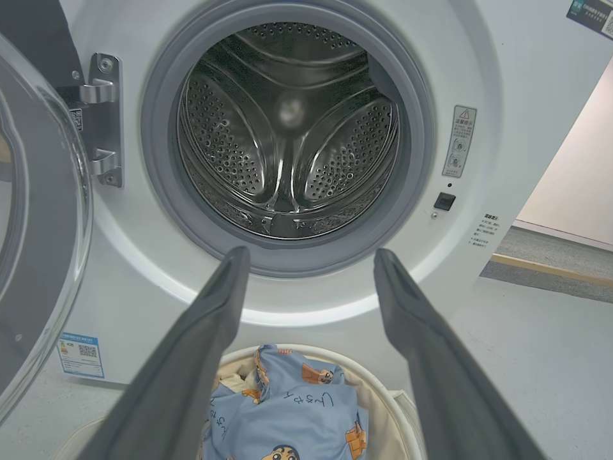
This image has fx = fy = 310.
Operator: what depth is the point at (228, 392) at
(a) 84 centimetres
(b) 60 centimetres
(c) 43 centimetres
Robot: c
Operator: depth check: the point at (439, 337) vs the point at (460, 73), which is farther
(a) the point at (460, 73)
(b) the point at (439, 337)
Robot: a
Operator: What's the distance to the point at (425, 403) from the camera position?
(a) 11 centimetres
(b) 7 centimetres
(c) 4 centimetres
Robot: b
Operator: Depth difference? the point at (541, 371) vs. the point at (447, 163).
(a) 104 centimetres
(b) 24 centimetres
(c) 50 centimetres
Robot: c
